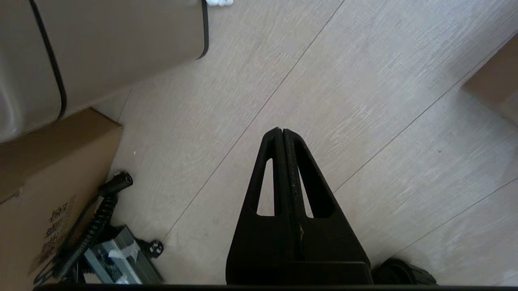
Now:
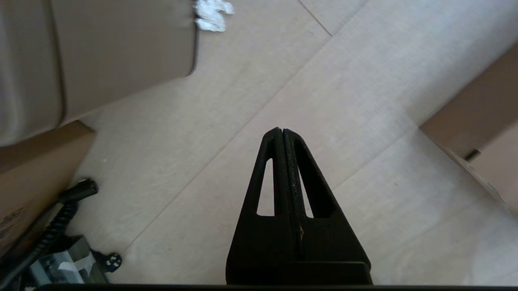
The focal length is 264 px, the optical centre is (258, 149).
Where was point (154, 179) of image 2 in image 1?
[183, 167]
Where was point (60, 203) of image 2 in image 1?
[101, 196]
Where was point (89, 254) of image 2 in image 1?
[133, 242]
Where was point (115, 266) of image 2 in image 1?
[158, 252]
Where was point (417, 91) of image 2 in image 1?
[459, 41]
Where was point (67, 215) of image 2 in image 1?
[108, 207]
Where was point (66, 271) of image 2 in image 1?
[115, 258]
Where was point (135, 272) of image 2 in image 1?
[177, 257]
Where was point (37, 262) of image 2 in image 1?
[89, 251]
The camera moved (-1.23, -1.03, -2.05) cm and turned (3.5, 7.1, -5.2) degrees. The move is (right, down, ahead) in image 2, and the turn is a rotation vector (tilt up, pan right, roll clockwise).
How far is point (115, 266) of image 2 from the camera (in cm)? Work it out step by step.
Match in image 1: (158, 252)
Lens distortion: small
Corrected for the turn = (158, 252) rotated by (-3.5, -7.1, 5.2) degrees = (105, 266)
Shift in x = 105 - 115 = -10 px
Pixels from centre = 105 - 258 = -153 px
Depth = (focal length * move right - pixels from centre * move ahead) / shift = (264 * (-1.23) - (-153) * (-2.05)) / (-10) = (-324.72 - 313.65) / (-10) = -638.37 / (-10) = 63.8 cm
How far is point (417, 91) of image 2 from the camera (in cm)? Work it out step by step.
Match in image 1: (459, 41)
Lens distortion: small
Corrected for the turn = (459, 41) rotated by (-3.5, -7.1, 5.2) degrees = (415, 82)
Shift in y = 82 - 91 = -9 px, too small to triangulate
Depth ~ 43.2 cm
